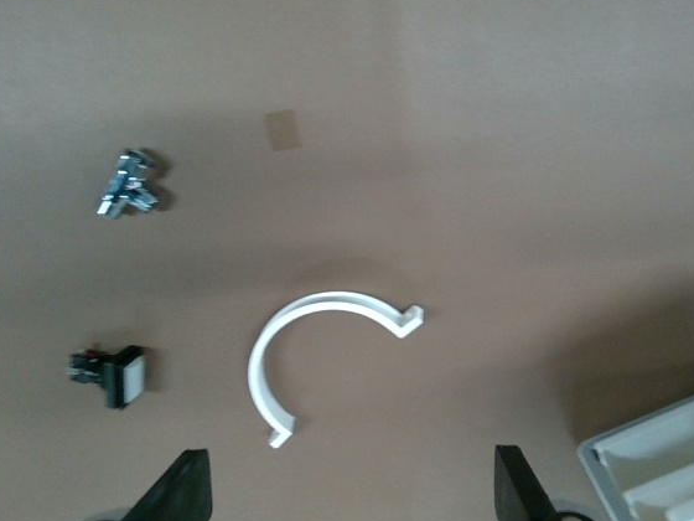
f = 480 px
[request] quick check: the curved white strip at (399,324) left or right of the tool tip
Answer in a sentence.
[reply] In the photo, the curved white strip at (399,324) is found to the right of the gripper.
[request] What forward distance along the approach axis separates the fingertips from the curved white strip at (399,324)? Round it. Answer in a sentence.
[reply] Along the gripper's pointing direction, the curved white strip at (399,324) lies ahead of the fingertips by 27 cm.
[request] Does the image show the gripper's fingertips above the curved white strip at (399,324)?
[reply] No.
